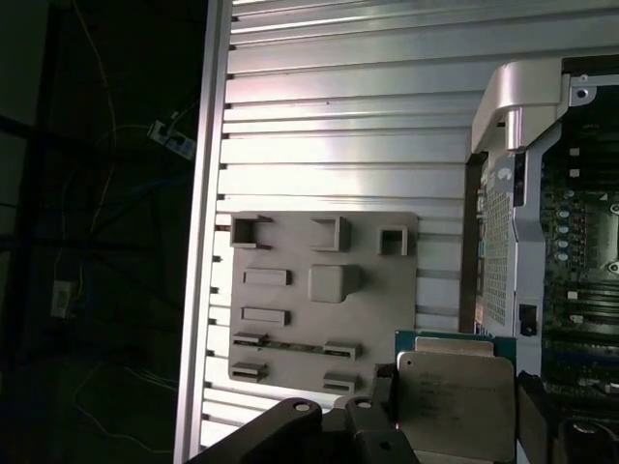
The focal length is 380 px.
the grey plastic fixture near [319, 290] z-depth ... 293 mm
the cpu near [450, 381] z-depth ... 154 mm
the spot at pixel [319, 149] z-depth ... 442 mm
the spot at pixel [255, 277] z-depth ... 440 mm
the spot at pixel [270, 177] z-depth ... 457 mm
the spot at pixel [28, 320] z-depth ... 1616 mm
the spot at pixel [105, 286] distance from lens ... 1528 mm
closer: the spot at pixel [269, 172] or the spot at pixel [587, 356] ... The spot at pixel [587, 356]
